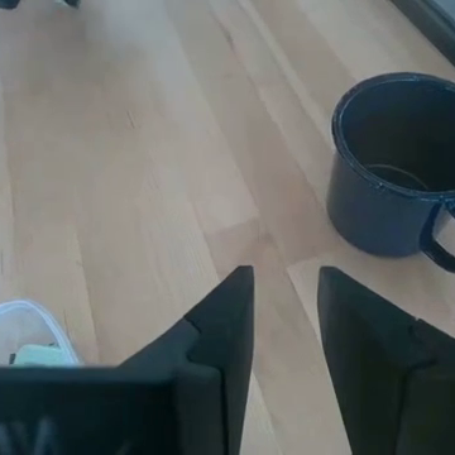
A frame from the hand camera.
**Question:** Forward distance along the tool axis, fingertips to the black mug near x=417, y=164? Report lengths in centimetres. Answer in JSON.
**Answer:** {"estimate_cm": 21.7}

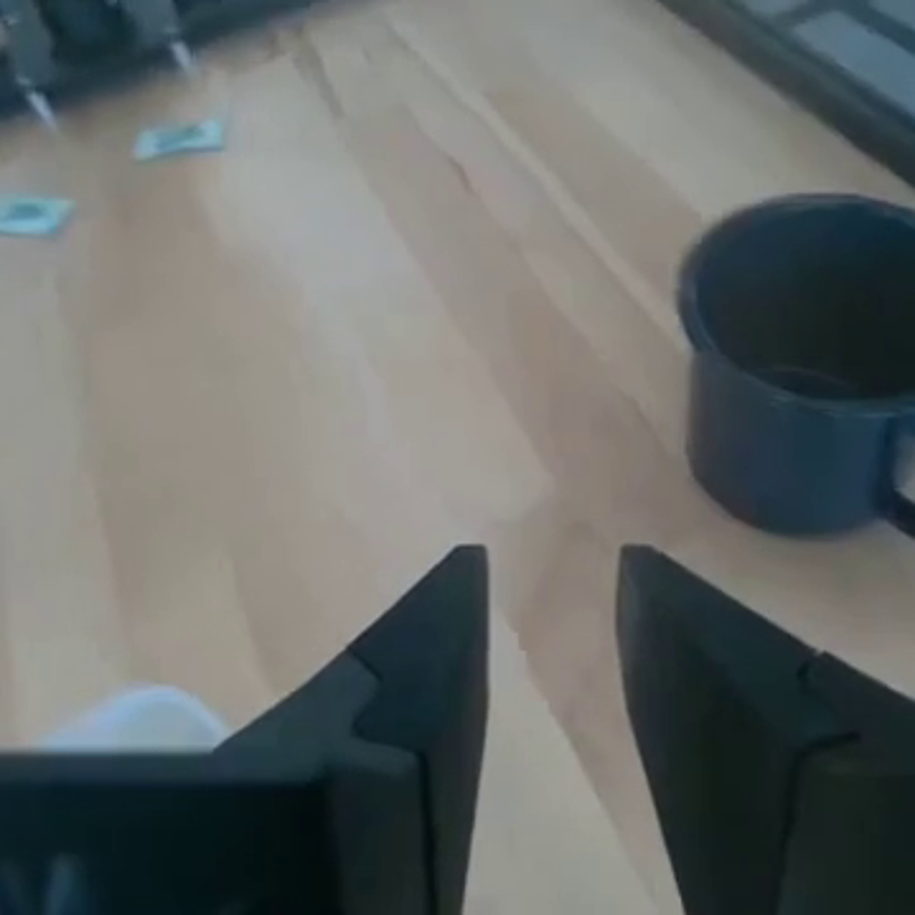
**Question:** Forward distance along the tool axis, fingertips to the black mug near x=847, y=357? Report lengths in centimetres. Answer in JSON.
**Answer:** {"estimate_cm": 23.5}

